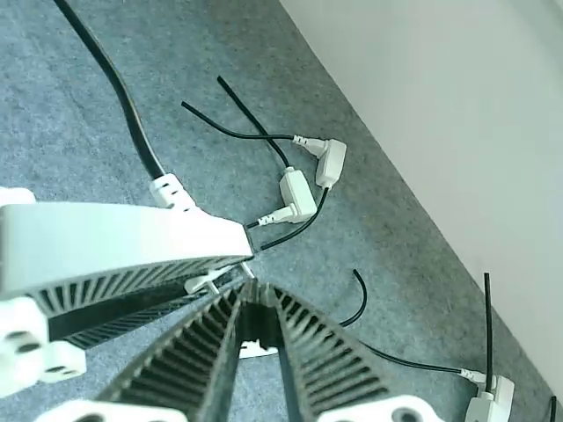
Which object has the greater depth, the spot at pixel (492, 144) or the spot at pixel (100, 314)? The spot at pixel (492, 144) lies farther out.
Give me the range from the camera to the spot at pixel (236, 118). Estimated at 16.8 inches.
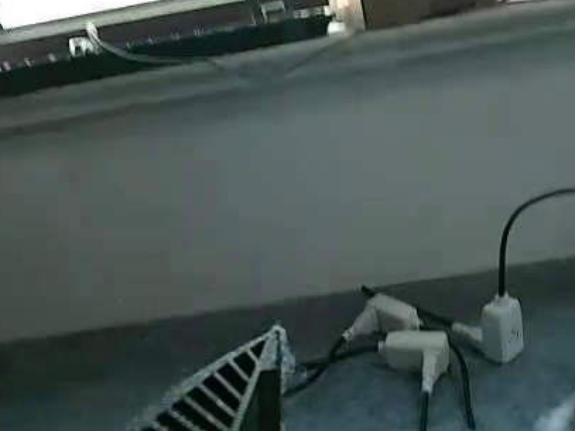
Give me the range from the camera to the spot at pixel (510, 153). Estimated at 23.9 inches.
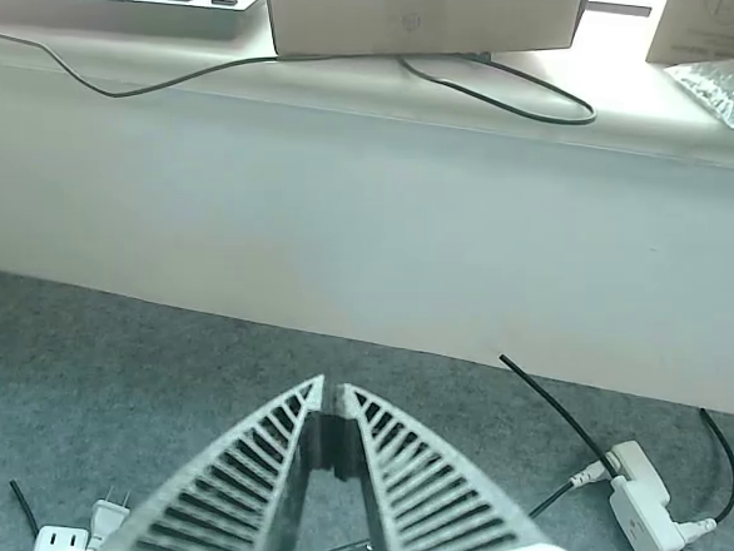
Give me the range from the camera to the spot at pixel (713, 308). Estimated at 16.6 inches.
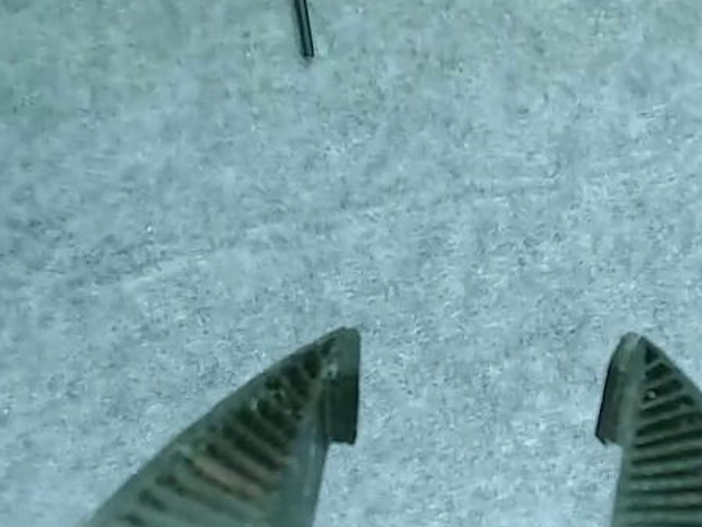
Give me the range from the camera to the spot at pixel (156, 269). Estimated at 9.3 inches.
